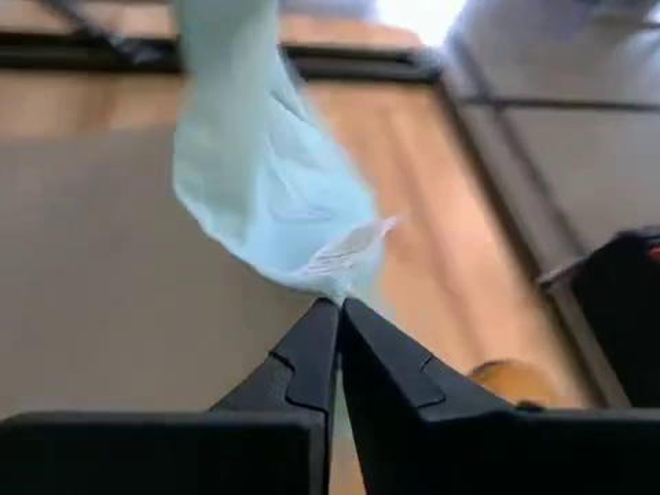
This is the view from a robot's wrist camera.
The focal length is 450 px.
Now find how far point (80, 193) is from point (385, 200). I need it in inches. -> 14.9 in
Tell me how far into the scene point (80, 193) sits, measured from the camera. I need it in inches. -> 20.1 in
Which is farther from the spot the photo was taken from, point (385, 200) or point (429, 337)? -> Point (385, 200)
Answer this for the image: point (278, 358) closer to the camera than point (524, 336)? (Y/N) -> Y
From this vantage point, how far off is point (40, 206) (inches)? -> 19.4 in
What depth does the camera see point (572, 114) at (inches)? -> 102.1 in
